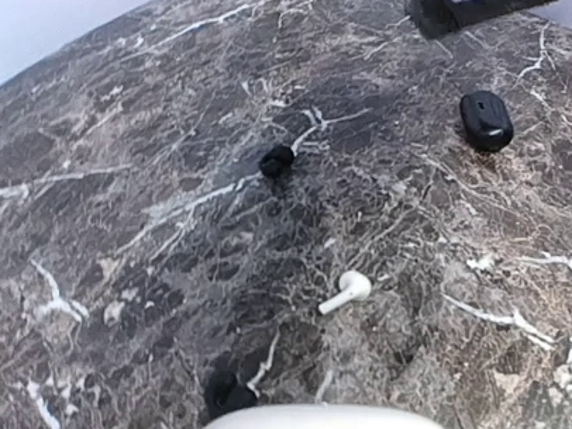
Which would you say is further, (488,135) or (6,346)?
(488,135)

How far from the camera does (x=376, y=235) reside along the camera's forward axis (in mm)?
297

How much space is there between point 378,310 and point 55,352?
0.613 ft

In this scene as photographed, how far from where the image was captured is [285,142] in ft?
1.20

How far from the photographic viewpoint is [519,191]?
1.047 ft

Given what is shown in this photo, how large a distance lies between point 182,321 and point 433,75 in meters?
0.32

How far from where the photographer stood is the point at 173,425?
219 mm

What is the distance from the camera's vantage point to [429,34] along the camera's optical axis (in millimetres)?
137

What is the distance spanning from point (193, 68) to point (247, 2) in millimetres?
177

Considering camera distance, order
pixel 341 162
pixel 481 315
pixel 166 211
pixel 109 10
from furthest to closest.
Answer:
pixel 109 10 > pixel 341 162 > pixel 166 211 > pixel 481 315

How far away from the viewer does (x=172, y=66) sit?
1.521ft

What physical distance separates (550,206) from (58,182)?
1.210 feet

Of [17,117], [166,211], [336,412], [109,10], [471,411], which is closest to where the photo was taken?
[336,412]

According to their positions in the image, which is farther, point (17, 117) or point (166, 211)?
point (17, 117)

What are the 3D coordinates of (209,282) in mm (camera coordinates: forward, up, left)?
(279, -39, 45)

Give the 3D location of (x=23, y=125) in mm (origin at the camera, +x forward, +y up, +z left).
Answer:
(418, 90, 254)

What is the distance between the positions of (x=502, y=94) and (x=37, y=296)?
414 millimetres

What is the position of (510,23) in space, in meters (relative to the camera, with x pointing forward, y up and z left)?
(0.525, 0.244, -0.273)

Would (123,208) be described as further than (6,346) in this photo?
Yes

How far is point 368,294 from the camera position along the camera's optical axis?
0.27 metres

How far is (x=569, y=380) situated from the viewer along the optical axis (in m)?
0.22

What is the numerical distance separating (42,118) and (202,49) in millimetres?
176

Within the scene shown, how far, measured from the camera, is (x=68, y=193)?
34.3 cm
